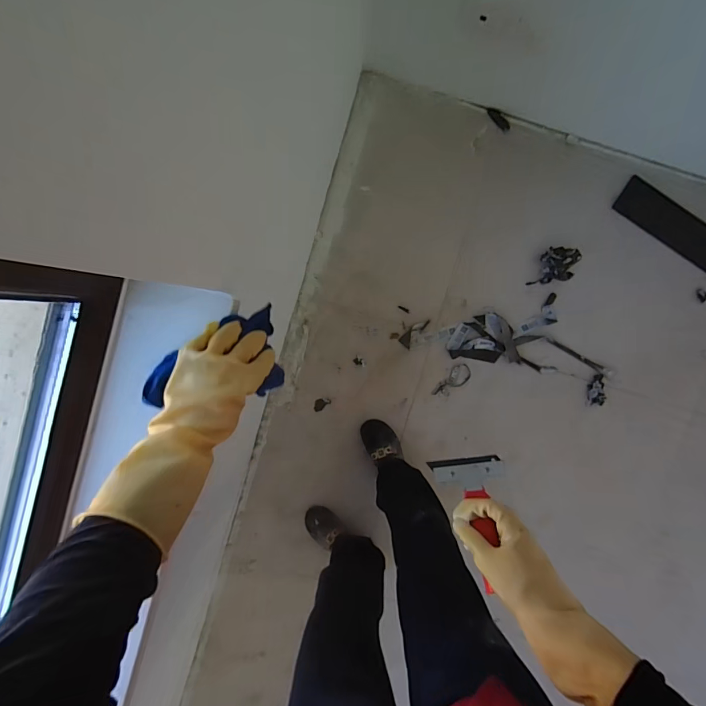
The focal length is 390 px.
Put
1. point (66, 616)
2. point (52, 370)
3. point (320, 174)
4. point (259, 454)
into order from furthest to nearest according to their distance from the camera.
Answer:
point (259, 454) > point (320, 174) > point (52, 370) > point (66, 616)

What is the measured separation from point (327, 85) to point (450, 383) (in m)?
0.794

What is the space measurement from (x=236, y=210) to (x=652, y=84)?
103.5 cm

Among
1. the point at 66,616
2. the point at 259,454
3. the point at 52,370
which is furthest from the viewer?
the point at 259,454

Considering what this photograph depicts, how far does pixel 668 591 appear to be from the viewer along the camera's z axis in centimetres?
103.3

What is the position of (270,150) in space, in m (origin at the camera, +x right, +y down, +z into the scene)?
(-0.179, -0.443, 0.856)

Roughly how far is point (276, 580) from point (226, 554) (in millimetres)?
165

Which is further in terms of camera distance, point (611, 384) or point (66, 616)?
point (611, 384)

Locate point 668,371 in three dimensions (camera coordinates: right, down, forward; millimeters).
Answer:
(882, 52, 1065)

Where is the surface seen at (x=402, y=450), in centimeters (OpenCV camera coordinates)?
(13.8, 26.8, 107.9)

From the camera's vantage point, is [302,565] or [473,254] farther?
[302,565]

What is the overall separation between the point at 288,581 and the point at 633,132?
1537mm

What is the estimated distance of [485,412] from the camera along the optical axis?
1058 millimetres

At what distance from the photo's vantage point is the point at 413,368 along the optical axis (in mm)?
1074

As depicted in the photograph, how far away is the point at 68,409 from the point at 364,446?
0.732 metres

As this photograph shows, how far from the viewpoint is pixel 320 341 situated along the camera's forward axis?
107.3 cm

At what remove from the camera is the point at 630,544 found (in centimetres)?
108.5

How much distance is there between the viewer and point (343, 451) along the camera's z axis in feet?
3.611

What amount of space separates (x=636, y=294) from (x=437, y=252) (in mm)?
575

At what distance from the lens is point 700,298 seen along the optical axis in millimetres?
1005

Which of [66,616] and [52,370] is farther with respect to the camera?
[52,370]

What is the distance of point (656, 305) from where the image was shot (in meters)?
1.047

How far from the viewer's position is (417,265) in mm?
1038
